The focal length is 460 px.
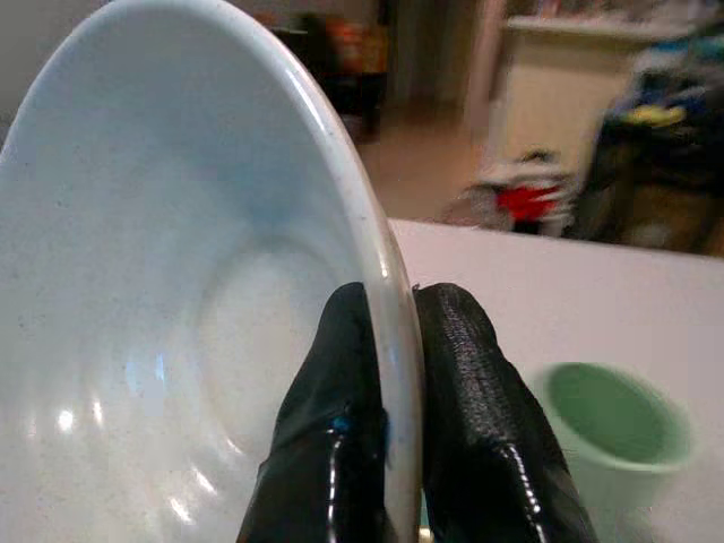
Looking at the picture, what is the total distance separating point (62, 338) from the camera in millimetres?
150

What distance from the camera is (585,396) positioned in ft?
0.88

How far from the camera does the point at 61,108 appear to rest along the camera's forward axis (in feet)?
0.40

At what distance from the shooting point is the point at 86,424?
14.7cm

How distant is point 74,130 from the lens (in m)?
0.13

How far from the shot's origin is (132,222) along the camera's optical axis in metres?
0.14

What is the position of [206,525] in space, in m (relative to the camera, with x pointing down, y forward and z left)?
(0.074, 0.131, 0.045)

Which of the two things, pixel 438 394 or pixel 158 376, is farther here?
pixel 158 376

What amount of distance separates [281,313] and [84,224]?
7.3cm

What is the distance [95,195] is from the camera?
13.9cm

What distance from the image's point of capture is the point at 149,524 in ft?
0.44

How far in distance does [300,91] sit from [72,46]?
74 millimetres

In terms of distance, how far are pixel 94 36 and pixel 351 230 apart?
7.9 centimetres

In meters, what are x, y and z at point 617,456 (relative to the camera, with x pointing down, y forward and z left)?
(0.104, 0.251, -0.140)

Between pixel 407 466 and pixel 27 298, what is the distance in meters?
0.14
